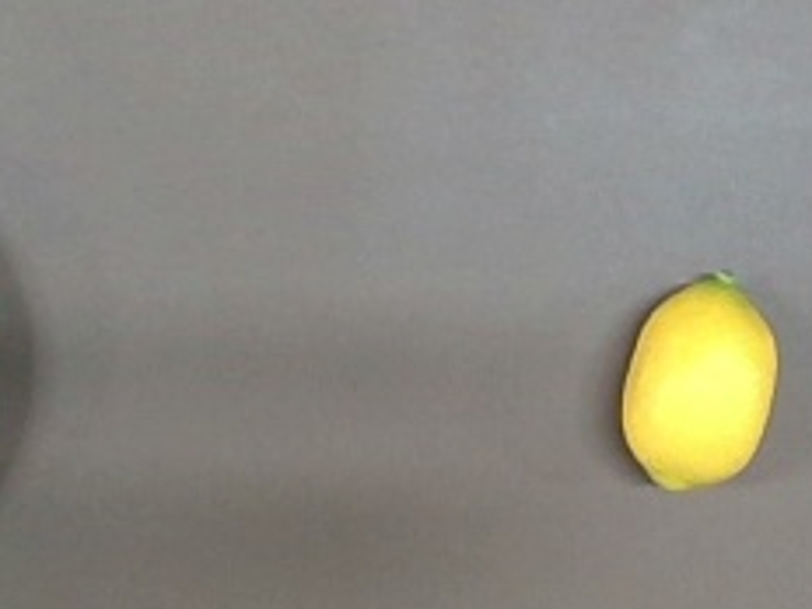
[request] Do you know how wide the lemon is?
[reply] 5.9 cm
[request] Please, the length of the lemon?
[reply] 8.4 cm
